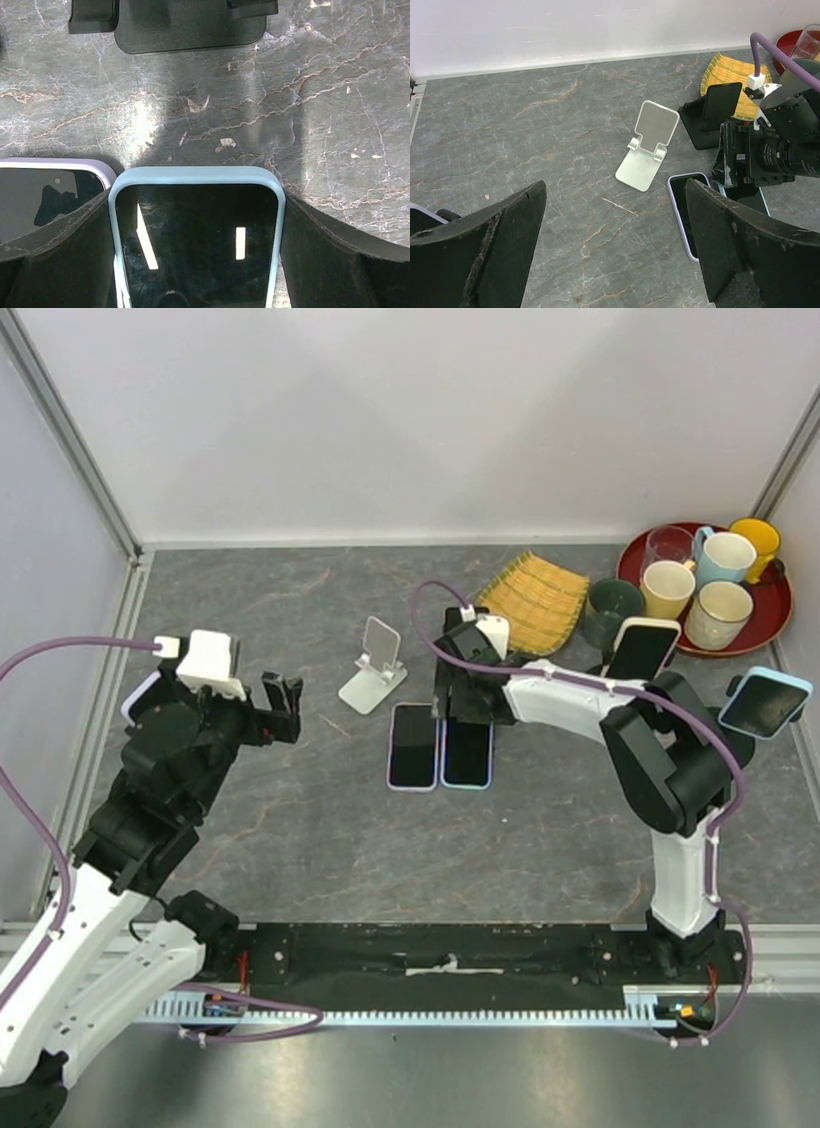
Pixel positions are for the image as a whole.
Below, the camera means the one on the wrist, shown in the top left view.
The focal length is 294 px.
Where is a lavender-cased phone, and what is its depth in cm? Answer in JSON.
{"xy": [34, 197], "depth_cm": 15.7}
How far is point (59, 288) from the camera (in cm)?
7.9
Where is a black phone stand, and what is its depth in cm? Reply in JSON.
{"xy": [173, 10], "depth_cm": 13.0}
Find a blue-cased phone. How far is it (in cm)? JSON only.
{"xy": [196, 264], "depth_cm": 14.2}
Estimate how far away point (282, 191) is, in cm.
13.0
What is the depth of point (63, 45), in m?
0.146
